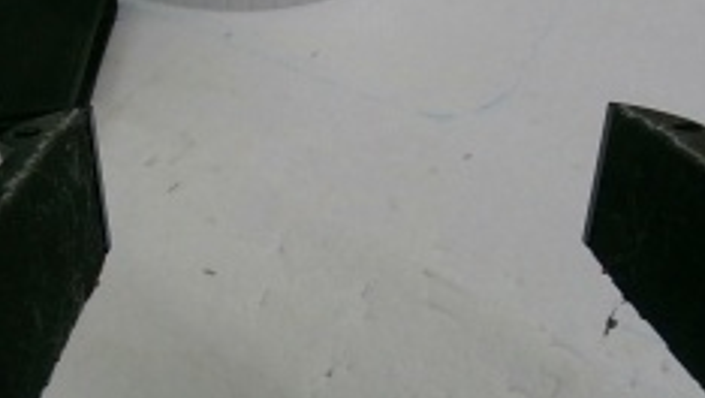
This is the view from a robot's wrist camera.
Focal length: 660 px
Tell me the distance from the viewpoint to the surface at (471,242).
20.1 centimetres
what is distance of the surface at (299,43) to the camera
26.7 centimetres
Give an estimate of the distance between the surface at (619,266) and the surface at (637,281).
0.5 centimetres
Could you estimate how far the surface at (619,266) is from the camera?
10.6 centimetres
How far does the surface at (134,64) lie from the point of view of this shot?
25.0 centimetres
